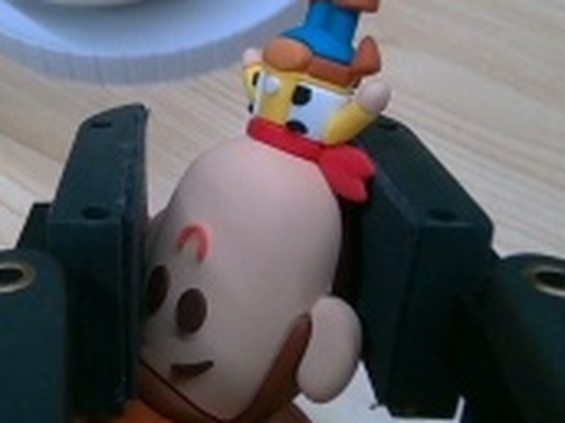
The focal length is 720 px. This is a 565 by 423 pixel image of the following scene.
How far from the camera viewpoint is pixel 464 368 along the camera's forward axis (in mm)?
80

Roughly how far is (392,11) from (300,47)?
193 millimetres

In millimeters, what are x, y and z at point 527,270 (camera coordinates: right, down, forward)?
(24, 6, 76)

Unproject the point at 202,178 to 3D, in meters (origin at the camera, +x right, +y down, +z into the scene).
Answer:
(-0.010, -0.004, 0.090)

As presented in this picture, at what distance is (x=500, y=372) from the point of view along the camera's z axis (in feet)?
0.235

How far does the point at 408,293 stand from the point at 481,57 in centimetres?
20.2

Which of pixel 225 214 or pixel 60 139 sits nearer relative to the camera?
pixel 225 214

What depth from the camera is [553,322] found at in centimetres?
6.9

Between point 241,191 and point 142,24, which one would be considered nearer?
point 241,191

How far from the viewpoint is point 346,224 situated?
0.309ft

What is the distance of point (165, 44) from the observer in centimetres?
23.9

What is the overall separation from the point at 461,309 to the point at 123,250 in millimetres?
36

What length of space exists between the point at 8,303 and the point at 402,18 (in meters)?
0.233

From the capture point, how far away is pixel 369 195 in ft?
0.293

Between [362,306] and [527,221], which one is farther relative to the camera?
[527,221]

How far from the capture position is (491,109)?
25.2 cm

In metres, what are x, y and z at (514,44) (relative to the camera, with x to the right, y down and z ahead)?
(0.082, -0.061, 0.266)

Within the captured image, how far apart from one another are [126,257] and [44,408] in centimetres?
2.6

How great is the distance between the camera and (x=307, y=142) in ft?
0.300

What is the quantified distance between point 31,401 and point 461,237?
4.6cm

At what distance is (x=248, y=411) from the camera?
0.281 ft
